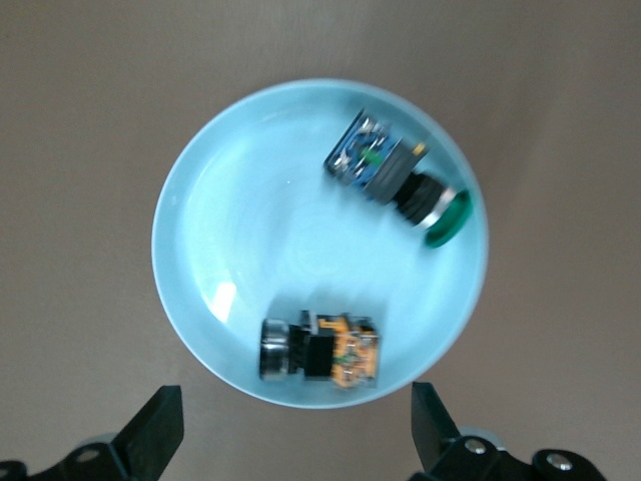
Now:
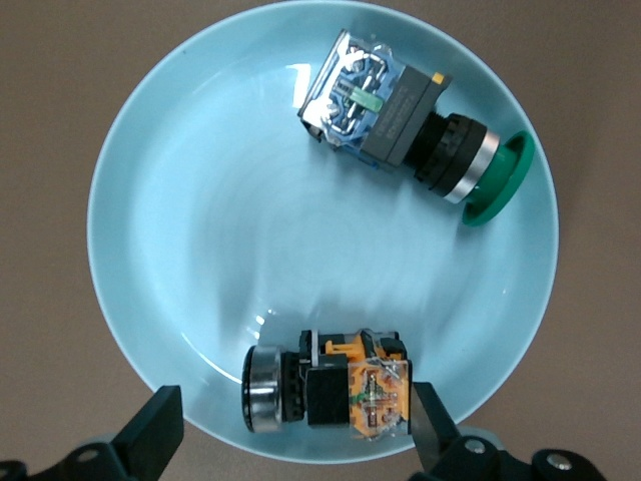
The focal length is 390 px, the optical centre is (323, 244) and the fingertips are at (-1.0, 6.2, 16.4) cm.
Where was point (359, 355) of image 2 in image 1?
[343, 329]
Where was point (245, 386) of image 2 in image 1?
[261, 346]
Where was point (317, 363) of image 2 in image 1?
[316, 332]
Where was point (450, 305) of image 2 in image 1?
[407, 300]
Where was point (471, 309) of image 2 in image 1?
[422, 304]
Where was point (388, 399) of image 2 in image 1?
[361, 361]
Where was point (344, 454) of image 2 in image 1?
[322, 401]
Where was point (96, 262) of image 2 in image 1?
[156, 245]
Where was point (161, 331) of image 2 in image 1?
[193, 301]
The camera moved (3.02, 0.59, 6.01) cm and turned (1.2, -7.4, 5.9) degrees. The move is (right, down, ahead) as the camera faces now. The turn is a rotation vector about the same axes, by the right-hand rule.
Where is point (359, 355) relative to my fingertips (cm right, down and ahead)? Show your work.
In image 1: (343, 329)
Lens distortion: small
Corrected for the turn = (343, 329) rotated by (-1.2, 7.4, -5.9) degrees = (404, 334)
Shift in x = 404 - 359 = 45 px
Pixels from centre = 404 - 323 = 81 px
Depth = (focal length * move right - pixels from centre * move ahead) / shift = (390 * 3.02 - 81 * 6.01) / 45 = (1177.8 - 486.81) / 45 = 690.99 / 45 = 15.4 cm
Right of the camera = (x - centre x) * depth / focal length = (359 - 323) * 15.4 / 390 = 1.4 cm
Down from the camera = (y - centre y) * depth / focal length = (355 - 244) * 15.4 / 390 = 4.4 cm
Offset = (right, down, depth) - fingertips = (1.4, 4.4, 15.4) - (-1.0, 6.2, 16.4) = (2.4, -1.8, -1.0) cm
Between the fingers? no
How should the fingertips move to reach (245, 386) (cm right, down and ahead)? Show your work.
In image 1: (261, 346)
Lens distortion: small
Corrected for the turn = (261, 346) rotated by (-1.2, 7.4, -5.9) degrees = (323, 357)
Shift in x = 323 - 245 = 78 px
Pixels from centre = 323 - 323 = 0 px
Depth = (focal length * move right - pixels from centre * move ahead) / shift = (390 * 3.02 - 0 * 6.01) / 78 = (1177.8 - 0) / 78 = 1177.8 / 78 = 15.1 cm
Right of the camera = (x - centre x) * depth / focal length = (245 - 323) * 15.1 / 390 = -3.0 cm
Down from the camera = (y - centre y) * depth / focal length = (386 - 244) * 15.1 / 390 = 5.5 cm
Offset = (right, down, depth) - fingertips = (-3.0, 5.5, 15.1) - (-1.0, 6.2, 16.4) = (-2.0, -0.7, -1.3) cm
Between the fingers? yes
